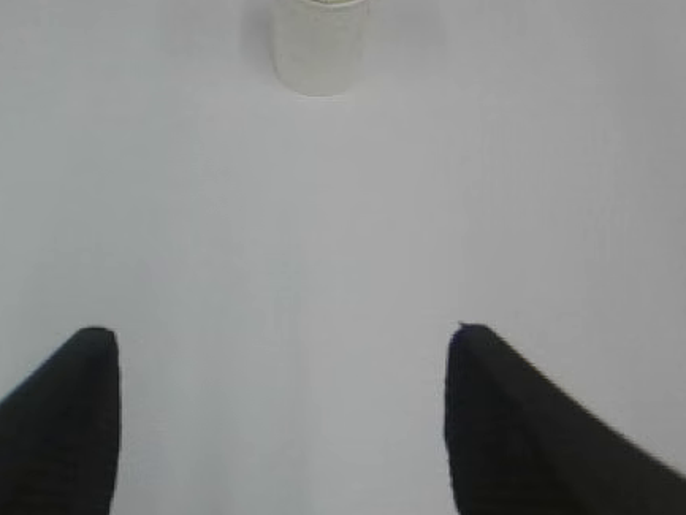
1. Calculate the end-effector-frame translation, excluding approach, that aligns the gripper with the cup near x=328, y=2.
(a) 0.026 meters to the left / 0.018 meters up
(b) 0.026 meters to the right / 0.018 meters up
b
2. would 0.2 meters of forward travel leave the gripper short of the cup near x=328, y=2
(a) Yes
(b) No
a
